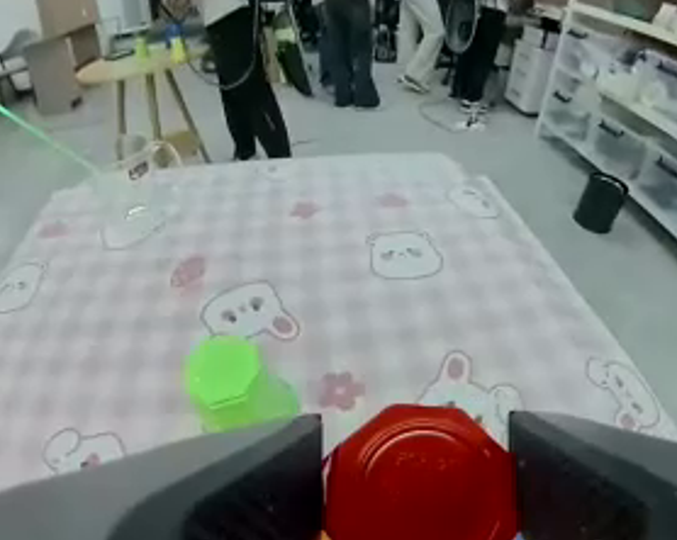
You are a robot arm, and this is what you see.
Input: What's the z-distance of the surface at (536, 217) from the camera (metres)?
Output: About 1.731 metres
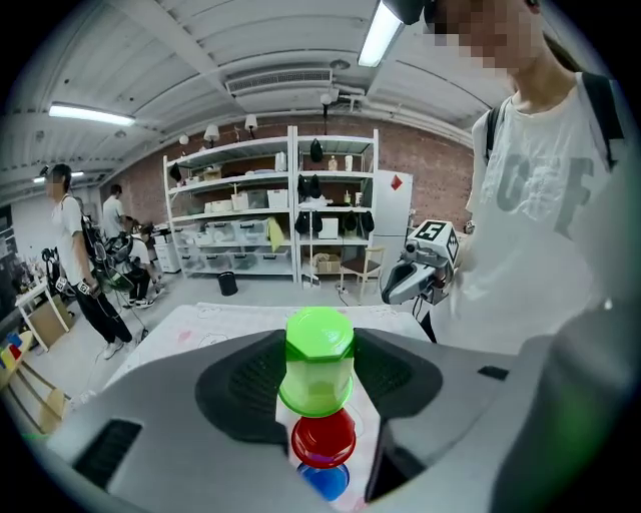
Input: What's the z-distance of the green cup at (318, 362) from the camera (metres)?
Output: About 0.080 metres
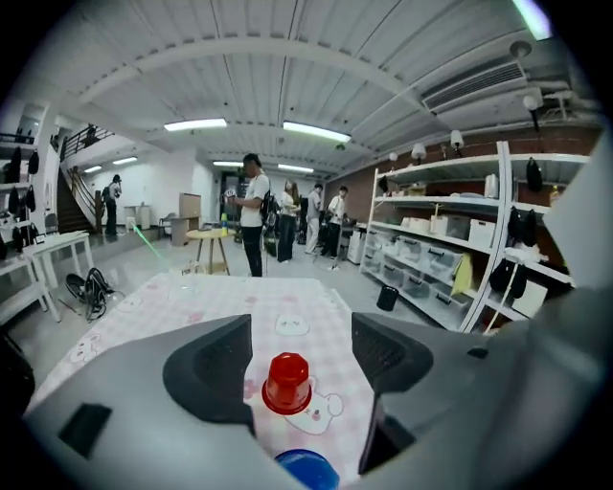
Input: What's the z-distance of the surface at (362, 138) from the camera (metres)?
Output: About 2.721 metres
